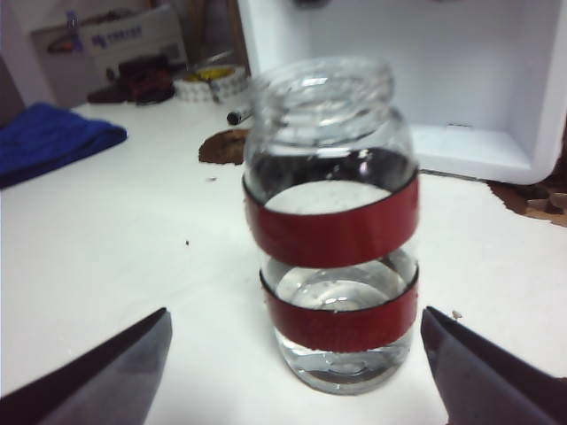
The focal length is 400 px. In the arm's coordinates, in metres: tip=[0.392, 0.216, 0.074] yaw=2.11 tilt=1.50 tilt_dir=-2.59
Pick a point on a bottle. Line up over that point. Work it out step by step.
Bottle: pixel (330, 222)
Going straight down, the gripper lands: below the picture
Gap right in the picture ~ 0.021 m
Gap up in the picture ~ 0.045 m
Picture right, in the arm's axes = (cos(yaw), sin(yaw)) = (cos(2.11), sin(2.11)) = (-0.513, 0.858)
Picture up, in the arm's axes = (-sin(yaw), cos(yaw)) = (-0.858, -0.513)
Move = gap right * picture right + gap up * picture up = 0.021 * (-0.513, 0.858) + 0.045 * (-0.858, -0.513) = (-0.049, -0.005) m
Target = tip + move = (0.392, 0.216) + (-0.049, -0.005) = (0.343, 0.211) m
Length of the move = sqrt((-0.049)**2 + (-0.005)**2) = 0.049 m
Lined up to begin with (within 0.02 m)? 0.049 >= 0.02, so no
